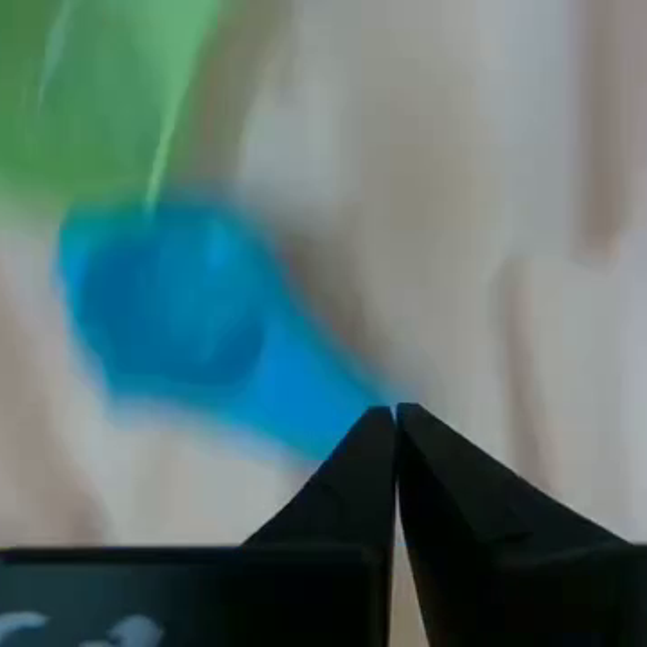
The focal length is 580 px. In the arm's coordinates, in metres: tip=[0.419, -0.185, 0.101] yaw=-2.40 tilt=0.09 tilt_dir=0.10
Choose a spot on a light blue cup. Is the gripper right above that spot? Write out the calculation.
Light blue cup: pixel (198, 333)
Spot straight below the gripper: (388, 298)
Gap right in the image ≈ -0.062 m
Gap up in the image ≈ -0.007 m
Image right, in the arm's axes = (cos(yaw), sin(yaw)) = (cos(-2.40), sin(-2.40)) = (-0.737, -0.675)
Image up, in the arm's axes = (-sin(yaw), cos(yaw)) = (0.675, -0.737)
Move = gap right * image right + gap up * image up = -0.062 * (-0.737, -0.675) + (-0.007) * (0.675, -0.737) = (0.041, 0.047) m
Goal = tip + move = (0.419, -0.185) + (0.041, 0.047) = (0.460, -0.138) m
Length of the move = sqrt(0.041^2 + 0.047^2) = 0.062 m
Lined up (within 0.02 m)? 0.062 >= 0.02, so no
